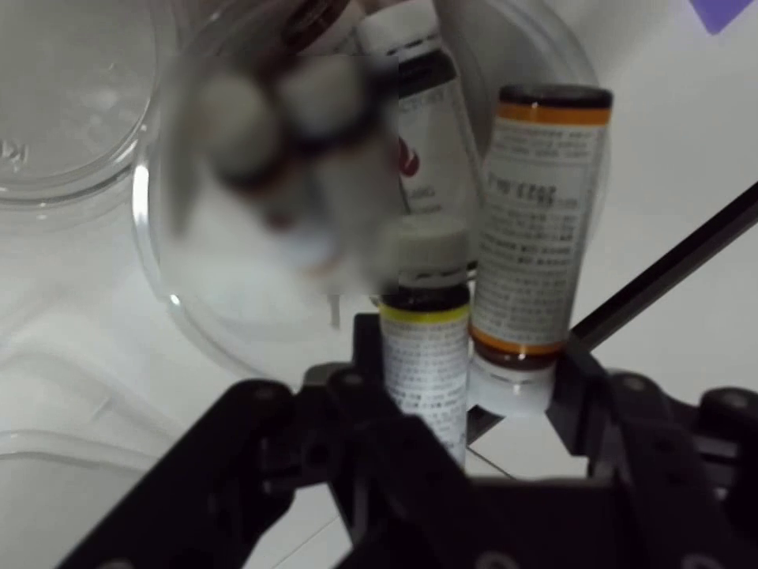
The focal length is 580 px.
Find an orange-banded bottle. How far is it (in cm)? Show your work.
Position in the image: (543, 275)
Opposite edges: (478, 238), (581, 257)
Size in pixels = sqrt((581 - 478)**2 + (257 - 238)**2) = 105 px
Physical size ~ 2.6 cm
Distance = focal length * physical size / size in pixels = 580 * 2.6 / 105 = 14.4 cm
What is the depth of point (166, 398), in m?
0.255
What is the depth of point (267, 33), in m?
0.181
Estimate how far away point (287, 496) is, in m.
0.120
